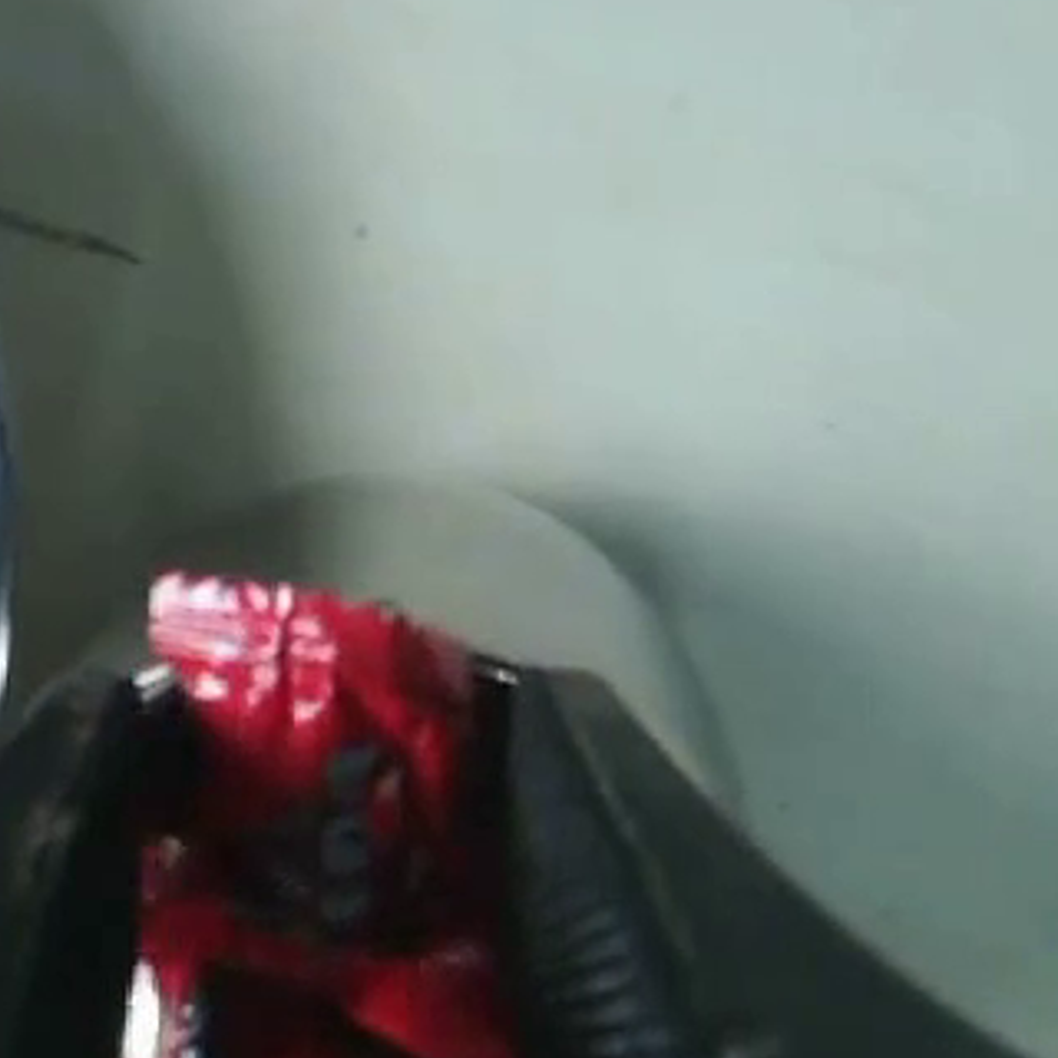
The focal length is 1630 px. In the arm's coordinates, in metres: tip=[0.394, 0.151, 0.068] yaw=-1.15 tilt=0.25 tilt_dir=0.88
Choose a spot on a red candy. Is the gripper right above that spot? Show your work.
Red candy: pixel (292, 659)
Going straight down, the gripper lands at: (328, 786)
Gap right in the picture ≈ -0.001 m
Gap up in the picture ≈ 0.012 m
Picture right, in the arm's axes = (cos(yaw), sin(yaw)) = (cos(-1.15), sin(-1.15)) = (0.408, -0.913)
Picture up, in the arm's axes = (-sin(yaw), cos(yaw)) = (0.913, 0.408)
Move = gap right × picture right + gap up × picture up = -0.001 × (0.408, -0.913) + 0.012 × (0.913, 0.408) = (0.011, 0.006) m
Target = tip + move = (0.394, 0.151) + (0.011, 0.006) = (0.405, 0.157) m
Distance to move = √(0.011² + 0.006²) = 0.013 m
Lined up (within 0.02 m)? 0.013 < 0.02, so yes
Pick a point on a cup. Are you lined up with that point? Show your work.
Cup: pixel (623, 590)
Going straight down, the gripper lands at: (328, 786)
Gap right in the picture ≈ 0.029 m
Gap up in the picture ≈ -0.007 m (as if seen from straight overhead; perspective puts the point's pixel above the landing spot)
Picture right, in the arm's axes = (cos(yaw), sin(yaw)) = (cos(-1.15), sin(-1.15)) = (0.408, -0.913)
Picture up, in the arm's axes = (-sin(yaw), cos(yaw)) = (0.913, 0.408)
Move = gap right × picture right + gap up × picture up = 0.029 × (0.408, -0.913) + (-0.007) × (0.913, 0.408) = (0.005, -0.029) m
Target = tip + move = (0.394, 0.151) + (0.005, -0.029) = (0.399, 0.122) m
Distance to move = √(0.005² + (-0.029)²) = 0.029 m
Lined up (within 0.02 m)? 0.029 ≥ 0.02, so no
